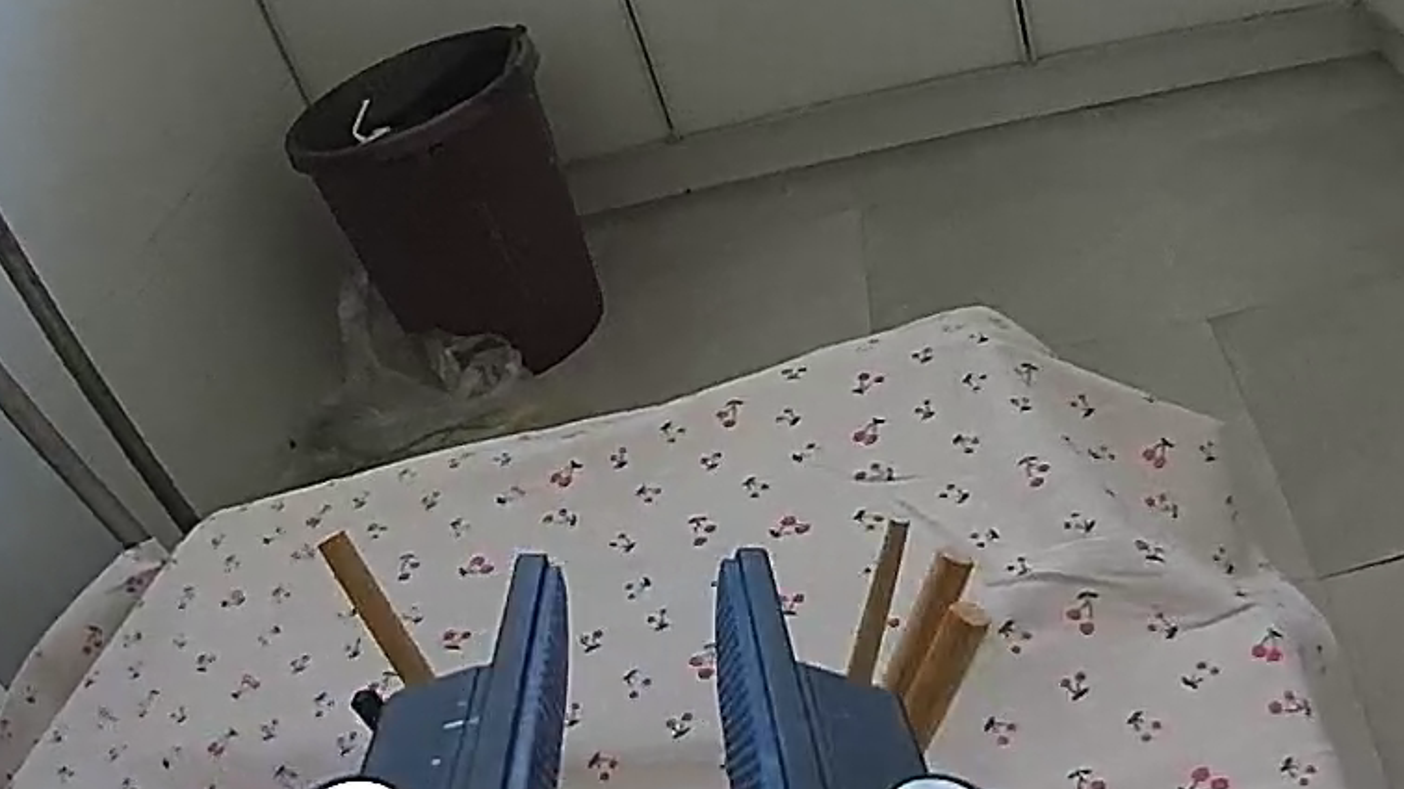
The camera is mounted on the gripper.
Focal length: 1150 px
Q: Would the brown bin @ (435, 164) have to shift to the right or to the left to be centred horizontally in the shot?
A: right
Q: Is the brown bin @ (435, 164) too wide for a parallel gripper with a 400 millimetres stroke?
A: no
